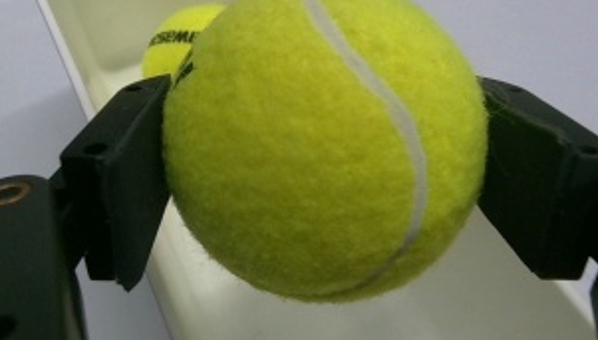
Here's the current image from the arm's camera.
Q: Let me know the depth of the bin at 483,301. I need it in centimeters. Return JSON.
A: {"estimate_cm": 16.4}
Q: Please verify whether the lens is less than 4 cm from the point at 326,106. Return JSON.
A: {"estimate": false}
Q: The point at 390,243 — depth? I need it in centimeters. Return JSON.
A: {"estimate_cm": 7.9}
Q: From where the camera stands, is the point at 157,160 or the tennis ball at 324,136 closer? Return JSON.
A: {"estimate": "tennis ball at 324,136"}
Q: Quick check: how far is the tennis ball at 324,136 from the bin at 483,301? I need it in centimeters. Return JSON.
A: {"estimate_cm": 12.4}
